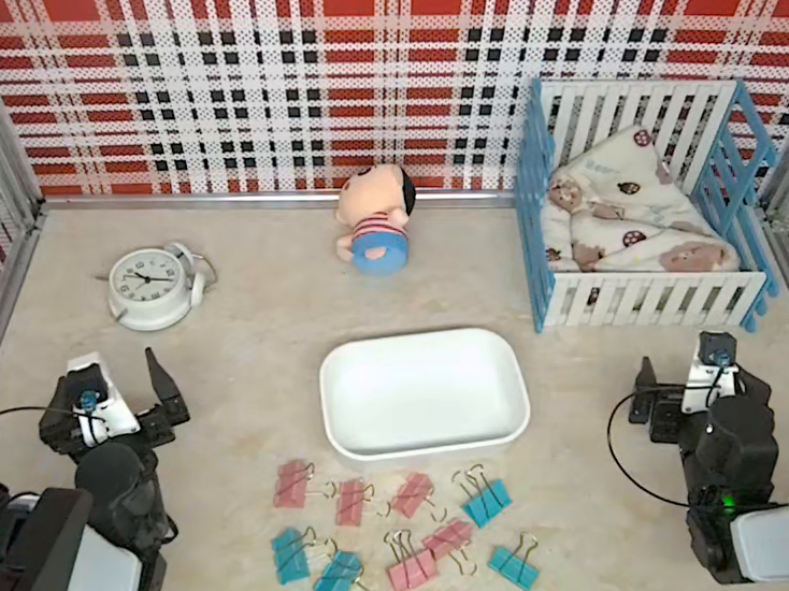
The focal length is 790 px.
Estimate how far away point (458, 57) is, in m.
1.099
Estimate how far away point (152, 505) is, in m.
0.727
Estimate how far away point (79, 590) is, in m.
0.584
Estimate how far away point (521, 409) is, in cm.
93.3
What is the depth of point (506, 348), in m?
0.988
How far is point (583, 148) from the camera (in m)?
1.181
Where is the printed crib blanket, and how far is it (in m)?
(619, 205), 1.191 m
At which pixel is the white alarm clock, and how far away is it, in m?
(152, 289), 1.073 m
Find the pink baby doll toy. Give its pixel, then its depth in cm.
(376, 200), 113.1 cm
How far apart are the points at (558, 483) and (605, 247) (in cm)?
34.9
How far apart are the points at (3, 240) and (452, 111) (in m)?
0.722
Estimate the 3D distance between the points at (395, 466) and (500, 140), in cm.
55.4
